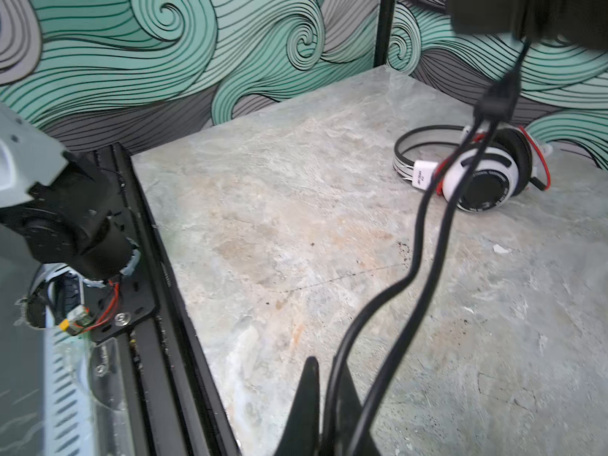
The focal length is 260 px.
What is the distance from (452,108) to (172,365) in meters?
0.71

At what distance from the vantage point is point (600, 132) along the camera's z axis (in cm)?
43.0

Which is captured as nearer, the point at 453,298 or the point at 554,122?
the point at 453,298

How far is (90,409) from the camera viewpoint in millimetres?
283

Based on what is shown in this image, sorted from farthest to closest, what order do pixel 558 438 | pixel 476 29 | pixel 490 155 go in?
pixel 490 155
pixel 558 438
pixel 476 29

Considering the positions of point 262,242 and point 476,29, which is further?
point 262,242

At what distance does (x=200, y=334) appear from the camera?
0.32 m

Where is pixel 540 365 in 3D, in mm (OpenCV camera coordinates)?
(262, 142, 264)

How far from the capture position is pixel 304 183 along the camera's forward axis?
1.527 feet

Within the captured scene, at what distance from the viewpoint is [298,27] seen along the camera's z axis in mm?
618

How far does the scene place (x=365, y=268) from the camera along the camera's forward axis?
0.35m

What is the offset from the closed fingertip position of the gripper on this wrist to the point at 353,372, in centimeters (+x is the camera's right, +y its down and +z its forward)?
(4.8, 9.9, 18.5)

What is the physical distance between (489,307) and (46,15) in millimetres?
755

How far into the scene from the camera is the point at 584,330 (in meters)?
0.28

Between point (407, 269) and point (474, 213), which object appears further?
point (474, 213)

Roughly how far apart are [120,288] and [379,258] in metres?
0.35

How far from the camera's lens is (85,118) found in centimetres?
52.8

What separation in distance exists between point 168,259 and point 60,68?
1.232 feet

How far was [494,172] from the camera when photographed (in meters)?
0.33

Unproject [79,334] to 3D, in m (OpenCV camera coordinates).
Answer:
(-0.264, 0.117, 0.330)

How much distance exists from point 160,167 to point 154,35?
229mm

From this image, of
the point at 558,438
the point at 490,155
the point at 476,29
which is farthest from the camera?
the point at 490,155

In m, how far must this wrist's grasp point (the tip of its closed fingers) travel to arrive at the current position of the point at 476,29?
0.18

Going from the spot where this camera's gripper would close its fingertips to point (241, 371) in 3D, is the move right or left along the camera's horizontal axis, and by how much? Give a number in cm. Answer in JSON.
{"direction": "left", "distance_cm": 7.4}

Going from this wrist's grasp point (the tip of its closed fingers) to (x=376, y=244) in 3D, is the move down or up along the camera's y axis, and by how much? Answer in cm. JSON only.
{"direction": "up", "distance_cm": 2.6}

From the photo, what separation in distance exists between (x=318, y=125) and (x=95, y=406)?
1.791ft

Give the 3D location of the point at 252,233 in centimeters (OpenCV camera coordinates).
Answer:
(-7.6, 0.8, 40.6)
